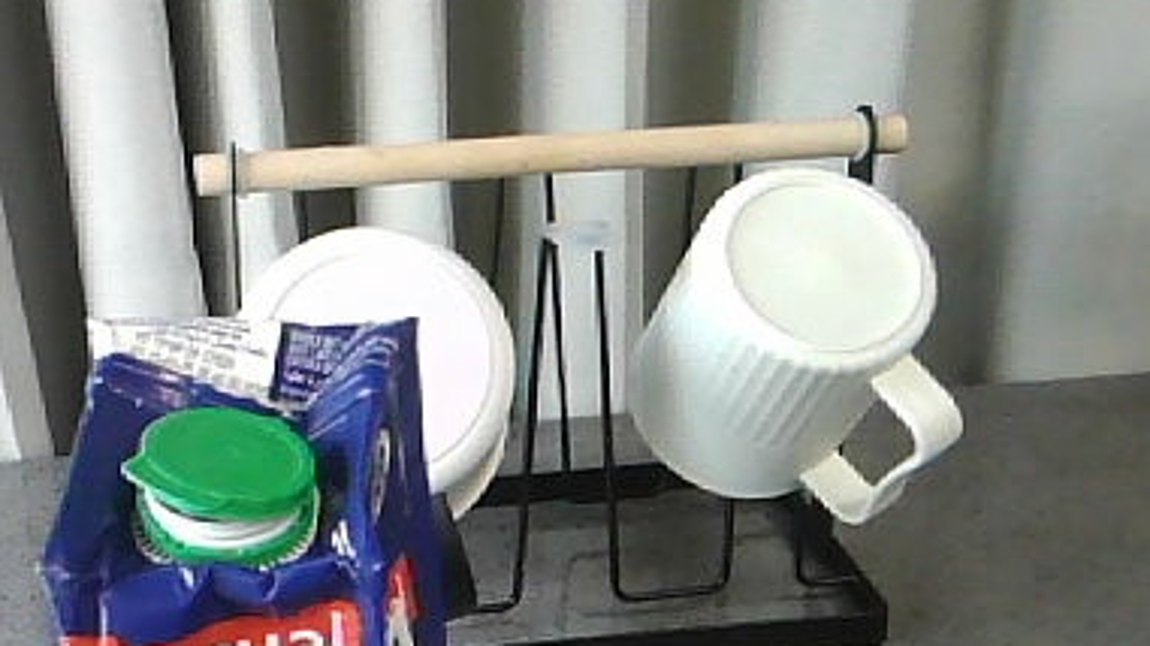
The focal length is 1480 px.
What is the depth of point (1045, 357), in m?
0.726
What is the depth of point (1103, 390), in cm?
71.2
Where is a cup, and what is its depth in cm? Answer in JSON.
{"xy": [795, 312], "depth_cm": 44.8}
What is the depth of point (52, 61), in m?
0.615
